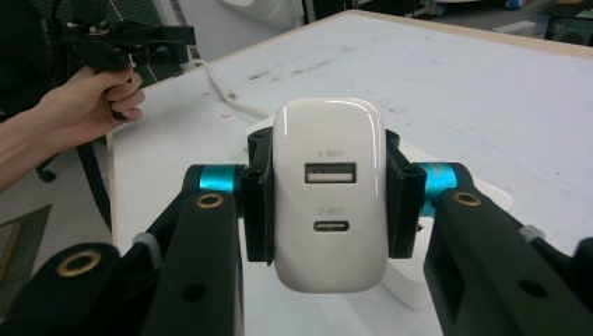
Question: Point to a white USB charger, then give the depth in cm.
Answer: <329, 196>, 9.3 centimeters

